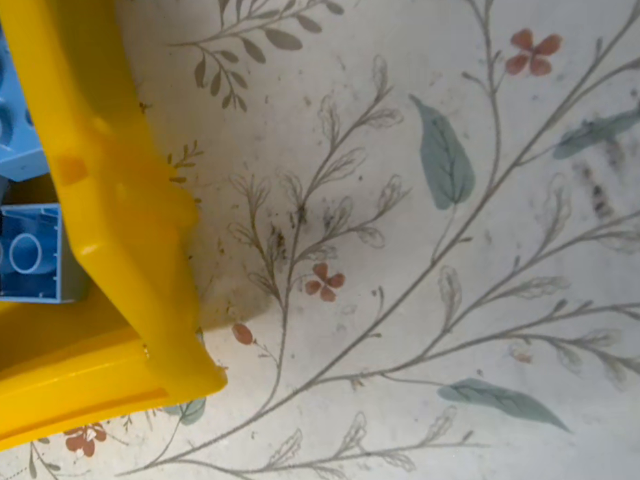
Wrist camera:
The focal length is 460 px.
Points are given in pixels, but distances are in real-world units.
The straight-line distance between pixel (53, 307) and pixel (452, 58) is 16.3 centimetres.
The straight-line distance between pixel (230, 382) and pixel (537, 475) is 9.7 centimetres.
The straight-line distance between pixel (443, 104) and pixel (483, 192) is 2.9 centimetres.
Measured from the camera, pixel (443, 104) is 16.2 centimetres away.
